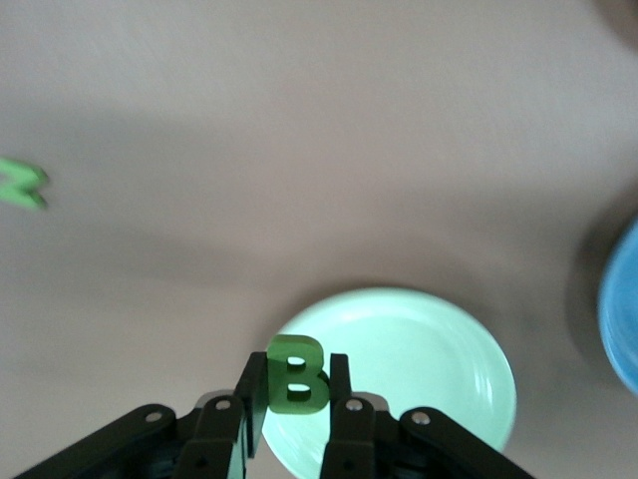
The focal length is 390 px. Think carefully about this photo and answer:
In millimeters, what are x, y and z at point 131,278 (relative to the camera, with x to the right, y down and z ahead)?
(-153, 28, 309)

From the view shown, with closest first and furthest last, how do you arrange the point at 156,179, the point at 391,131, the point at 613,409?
the point at 391,131
the point at 156,179
the point at 613,409

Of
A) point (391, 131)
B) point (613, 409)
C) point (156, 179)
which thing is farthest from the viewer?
point (613, 409)

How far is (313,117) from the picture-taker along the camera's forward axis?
263mm

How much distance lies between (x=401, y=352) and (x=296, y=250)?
116mm

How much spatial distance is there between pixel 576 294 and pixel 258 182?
251 mm

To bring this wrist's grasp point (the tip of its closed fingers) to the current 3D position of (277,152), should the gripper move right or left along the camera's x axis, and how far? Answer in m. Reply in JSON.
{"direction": "left", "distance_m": 0.021}

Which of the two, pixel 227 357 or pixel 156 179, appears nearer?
pixel 156 179

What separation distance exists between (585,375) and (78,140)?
429 mm

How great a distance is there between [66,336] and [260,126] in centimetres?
24.7

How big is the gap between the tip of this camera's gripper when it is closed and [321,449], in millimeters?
209

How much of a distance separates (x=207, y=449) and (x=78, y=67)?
0.28 meters

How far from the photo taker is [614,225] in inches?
10.66

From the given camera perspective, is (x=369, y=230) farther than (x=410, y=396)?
No

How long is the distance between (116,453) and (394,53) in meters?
0.25

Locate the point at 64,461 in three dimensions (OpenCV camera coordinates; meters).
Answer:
(-0.061, 0.052, 0.091)

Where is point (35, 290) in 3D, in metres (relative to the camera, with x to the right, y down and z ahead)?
(-0.238, 0.039, 0.318)

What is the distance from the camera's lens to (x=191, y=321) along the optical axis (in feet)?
1.04

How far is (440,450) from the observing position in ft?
0.32

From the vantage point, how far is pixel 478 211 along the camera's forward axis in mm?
274

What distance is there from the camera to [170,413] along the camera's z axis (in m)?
0.11

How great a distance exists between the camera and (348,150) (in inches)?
10.56

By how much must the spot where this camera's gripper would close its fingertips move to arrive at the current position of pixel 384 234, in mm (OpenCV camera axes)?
(56, -69, 120)

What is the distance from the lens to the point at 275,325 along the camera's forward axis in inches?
12.28

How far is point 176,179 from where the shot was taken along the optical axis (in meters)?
0.28

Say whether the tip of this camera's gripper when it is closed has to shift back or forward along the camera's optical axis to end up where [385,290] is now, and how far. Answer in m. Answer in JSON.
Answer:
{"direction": "forward", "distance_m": 0.122}

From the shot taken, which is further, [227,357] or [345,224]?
[227,357]
